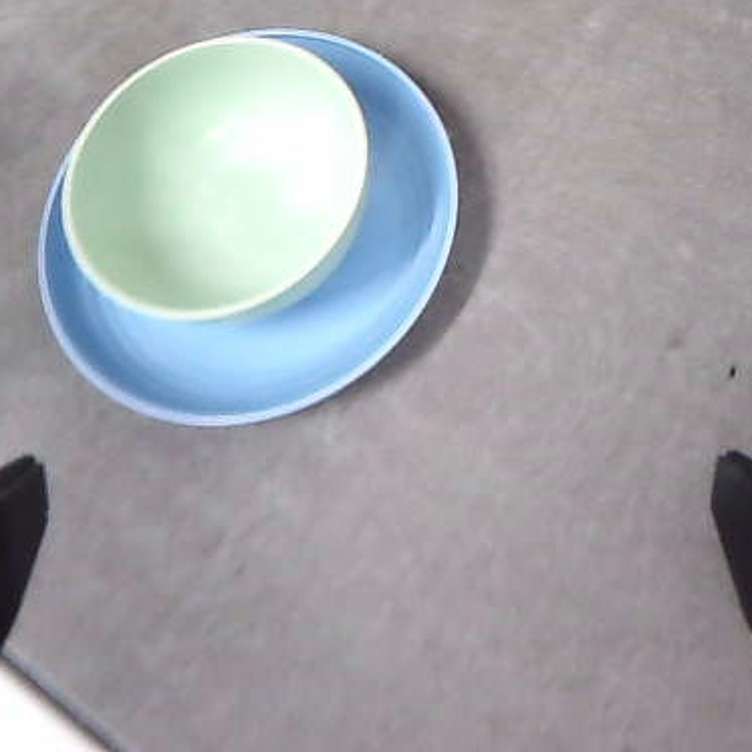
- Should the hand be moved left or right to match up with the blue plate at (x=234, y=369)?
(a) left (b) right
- (a)
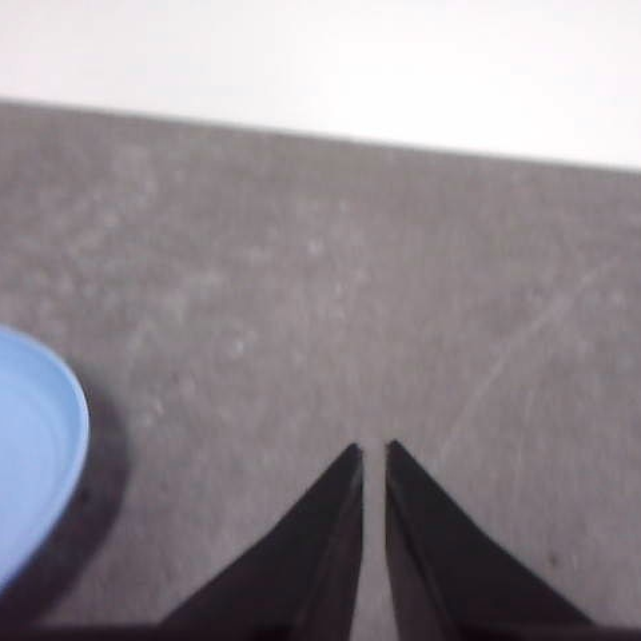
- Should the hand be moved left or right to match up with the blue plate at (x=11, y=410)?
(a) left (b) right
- (a)
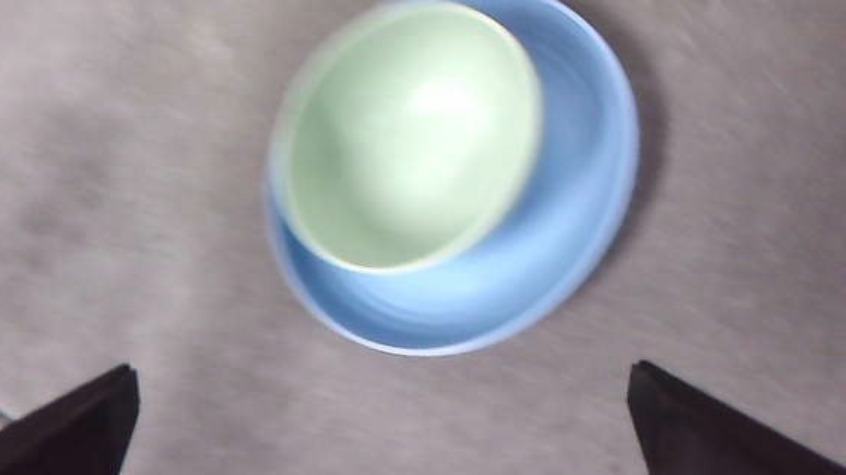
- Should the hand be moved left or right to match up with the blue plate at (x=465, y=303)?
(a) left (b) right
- (b)
